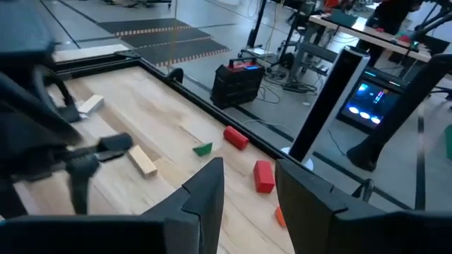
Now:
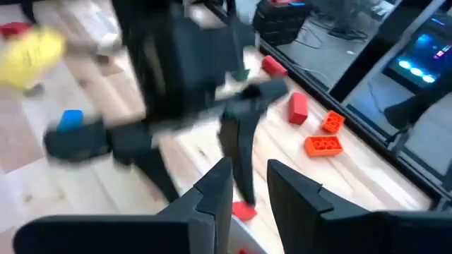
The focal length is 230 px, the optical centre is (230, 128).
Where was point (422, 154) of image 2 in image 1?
[390, 190]
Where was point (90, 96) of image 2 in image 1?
[36, 195]
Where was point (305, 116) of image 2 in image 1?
[272, 184]
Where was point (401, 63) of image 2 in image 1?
[351, 109]
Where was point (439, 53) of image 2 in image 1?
[377, 98]
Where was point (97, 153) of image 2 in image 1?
moved
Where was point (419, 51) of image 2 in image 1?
[361, 98]
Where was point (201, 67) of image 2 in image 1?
moved
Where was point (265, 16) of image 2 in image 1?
[224, 80]
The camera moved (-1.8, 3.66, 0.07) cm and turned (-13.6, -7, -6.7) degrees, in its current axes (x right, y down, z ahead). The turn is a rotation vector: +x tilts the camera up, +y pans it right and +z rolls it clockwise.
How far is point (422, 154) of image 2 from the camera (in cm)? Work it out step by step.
In image 1: (390, 190)
Lens distortion: small
Corrected for the turn = (390, 190) rotated by (13.6, 7, 6.7) degrees = (421, 158)
Disparity in y = 158 - 154 = 4 px, too small to triangulate
Depth by eye ≈ 175.8 cm
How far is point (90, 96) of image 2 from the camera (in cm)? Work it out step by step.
In image 1: (36, 195)
Lens distortion: small
Corrected for the turn = (36, 195) rotated by (13.6, 7, 6.7) degrees = (81, 117)
Disparity in y = 117 - 96 = 21 px
Pixels from centre = 117 - 128 = -11 px
Depth = (focal length × move down - pixels from centre × move ahead) / disparity = (230 × 3.66 - (-11) × 0.07) / 21 = (841.8 - (-0.77)) / 21 = 842.57 / 21 = 40.1 cm
